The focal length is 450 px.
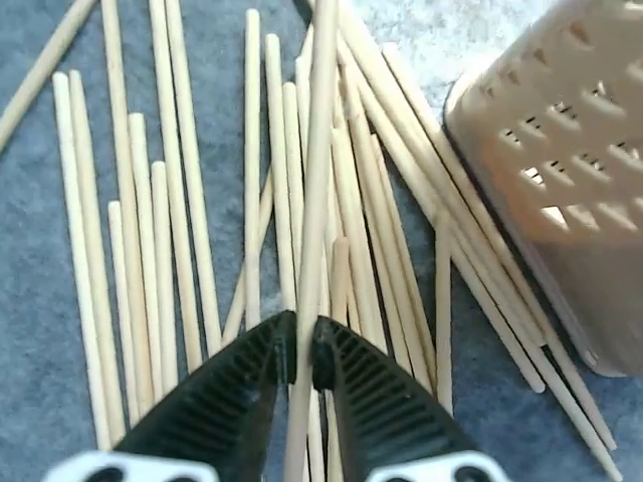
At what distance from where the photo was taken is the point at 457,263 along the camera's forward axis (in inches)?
7.29

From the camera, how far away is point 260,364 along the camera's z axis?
0.105 m

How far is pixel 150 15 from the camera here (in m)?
0.174

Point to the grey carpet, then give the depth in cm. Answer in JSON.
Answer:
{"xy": [30, 251], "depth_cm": 17.5}

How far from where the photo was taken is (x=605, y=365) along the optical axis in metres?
0.187

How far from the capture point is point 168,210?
0.576ft

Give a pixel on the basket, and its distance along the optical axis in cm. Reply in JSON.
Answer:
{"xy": [563, 201], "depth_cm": 14.4}

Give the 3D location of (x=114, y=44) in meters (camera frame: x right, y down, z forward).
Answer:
(-0.083, -0.074, 0.171)

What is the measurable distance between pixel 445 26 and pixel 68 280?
0.596 ft

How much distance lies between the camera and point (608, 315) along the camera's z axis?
16.2cm

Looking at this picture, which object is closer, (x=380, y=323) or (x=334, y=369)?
(x=334, y=369)

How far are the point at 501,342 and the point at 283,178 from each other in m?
0.114

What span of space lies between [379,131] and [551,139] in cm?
6.8

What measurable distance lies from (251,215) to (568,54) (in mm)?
118

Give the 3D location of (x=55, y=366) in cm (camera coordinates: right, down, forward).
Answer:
(-10.8, 4.9, 17.7)

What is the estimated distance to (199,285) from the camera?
181mm

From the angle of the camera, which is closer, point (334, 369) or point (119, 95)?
point (334, 369)

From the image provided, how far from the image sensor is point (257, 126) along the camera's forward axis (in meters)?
0.180
